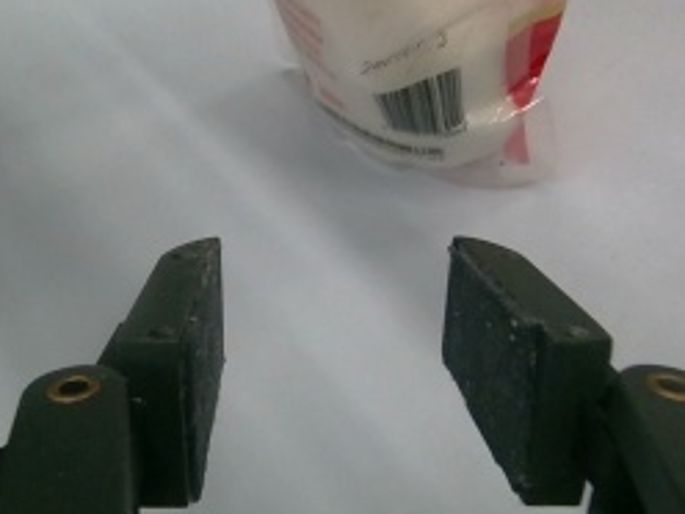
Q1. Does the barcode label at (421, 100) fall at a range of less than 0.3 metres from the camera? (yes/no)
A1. Yes.

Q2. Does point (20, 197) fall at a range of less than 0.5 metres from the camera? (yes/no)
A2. Yes.

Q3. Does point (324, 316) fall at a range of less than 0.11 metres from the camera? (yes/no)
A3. No.

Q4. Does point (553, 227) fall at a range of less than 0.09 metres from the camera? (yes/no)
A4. No.

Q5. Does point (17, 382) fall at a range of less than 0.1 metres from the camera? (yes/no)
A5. No.

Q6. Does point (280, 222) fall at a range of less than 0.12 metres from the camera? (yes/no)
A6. No.

